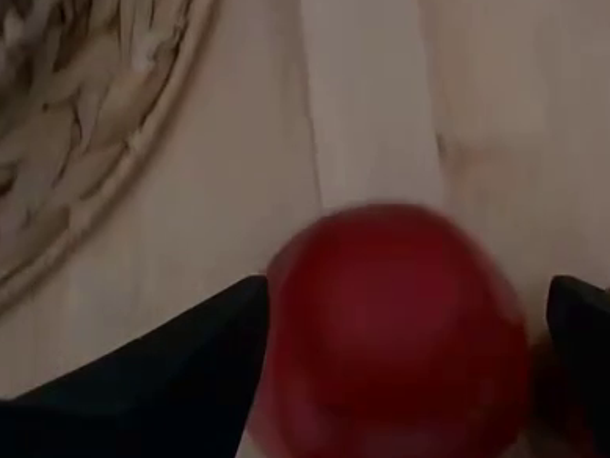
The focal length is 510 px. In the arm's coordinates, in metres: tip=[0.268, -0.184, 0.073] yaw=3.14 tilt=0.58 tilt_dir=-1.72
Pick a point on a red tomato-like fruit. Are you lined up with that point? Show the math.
Red tomato-like fruit: at (395, 350)
Spot straight below the gripper: (412, 305)
Error right in the picture ~ -0.005 m
Error up in the picture ~ -0.010 m
Picture right, in the arm's axes = (cos(yaw), sin(yaw)) = (cos(3.14), sin(3.14)) = (-1.000, 0.002)
Picture up, in the arm's axes = (-sin(yaw), cos(yaw)) = (-0.002, -1.000)
Move = error right * picture right + error up * picture up = -0.005 * (-1.000, 0.002) + (-0.010) * (-0.002, -1.000) = (0.005, 0.010) m
Target = tip + move = (0.268, -0.184) + (0.005, 0.010) = (0.273, -0.174) m
Distance to move = sqrt(0.005**2 + 0.010**2) = 0.011 m
Lined up (within 0.02 m)? 0.011 < 0.02, so yes
